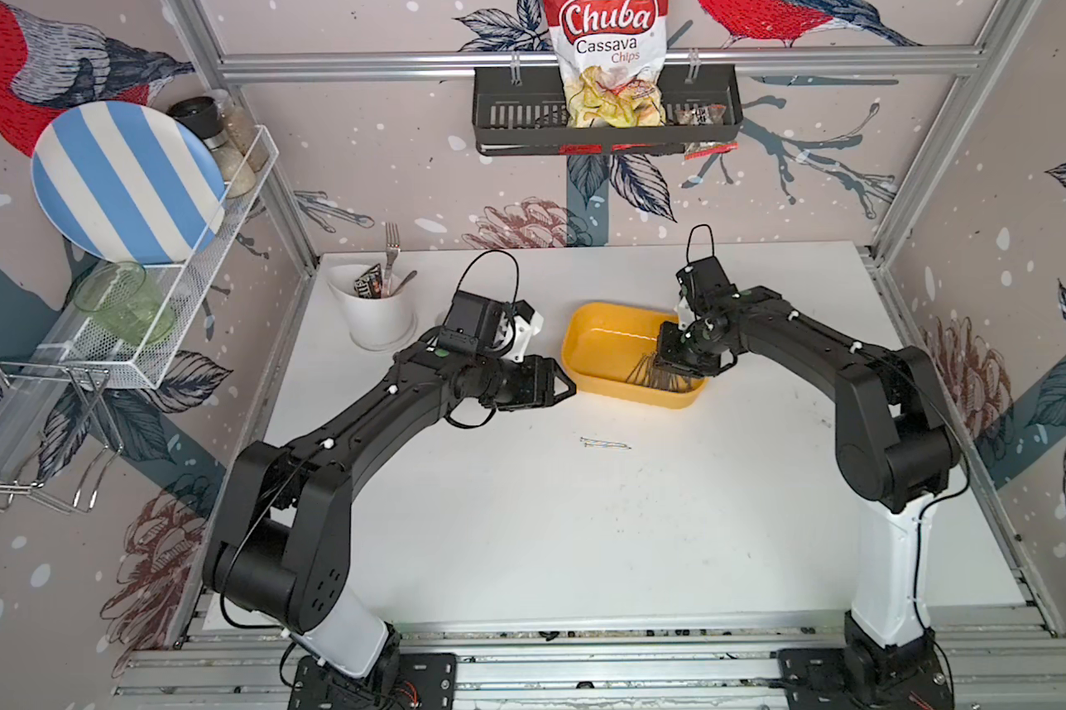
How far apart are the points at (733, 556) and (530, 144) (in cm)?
67.8
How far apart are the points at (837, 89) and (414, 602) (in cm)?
105.5
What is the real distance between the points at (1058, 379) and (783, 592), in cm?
48.6
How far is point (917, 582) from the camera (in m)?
0.607
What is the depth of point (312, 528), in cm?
45.1
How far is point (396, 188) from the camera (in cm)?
116.3
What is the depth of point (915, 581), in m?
0.608
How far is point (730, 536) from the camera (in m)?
0.879
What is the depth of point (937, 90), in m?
1.036
